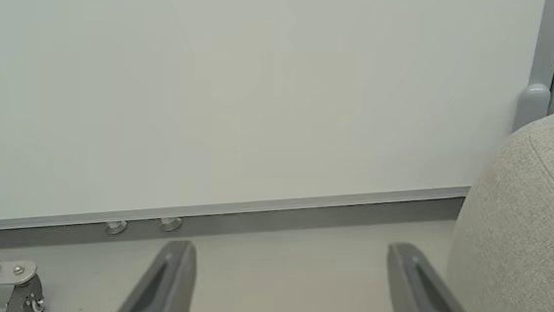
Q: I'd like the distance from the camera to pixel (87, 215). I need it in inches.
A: 31.4 in
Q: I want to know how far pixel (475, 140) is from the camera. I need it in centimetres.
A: 70.3 cm
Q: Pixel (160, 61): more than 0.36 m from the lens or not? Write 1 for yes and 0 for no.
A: 1
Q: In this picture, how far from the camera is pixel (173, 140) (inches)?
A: 28.3 in
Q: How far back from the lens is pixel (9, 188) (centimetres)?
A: 77.1 cm
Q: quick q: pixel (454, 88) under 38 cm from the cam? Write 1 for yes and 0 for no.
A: 0
